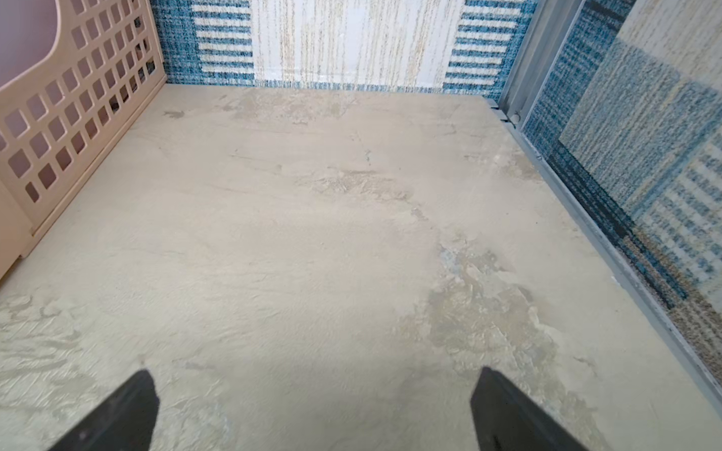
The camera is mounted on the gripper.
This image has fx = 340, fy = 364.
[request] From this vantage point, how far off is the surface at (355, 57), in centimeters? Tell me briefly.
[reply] Depth: 43.2 cm.
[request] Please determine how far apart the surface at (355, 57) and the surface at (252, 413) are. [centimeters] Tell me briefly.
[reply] Estimated: 39.3 cm.
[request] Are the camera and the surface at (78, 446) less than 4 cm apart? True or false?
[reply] False
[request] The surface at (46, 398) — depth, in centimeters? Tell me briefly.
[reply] 15.9 cm.
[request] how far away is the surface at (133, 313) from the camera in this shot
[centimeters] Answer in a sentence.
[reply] I'd estimate 19.5 cm.
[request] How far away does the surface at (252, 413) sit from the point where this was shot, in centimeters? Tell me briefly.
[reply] About 17.4 cm from the camera.
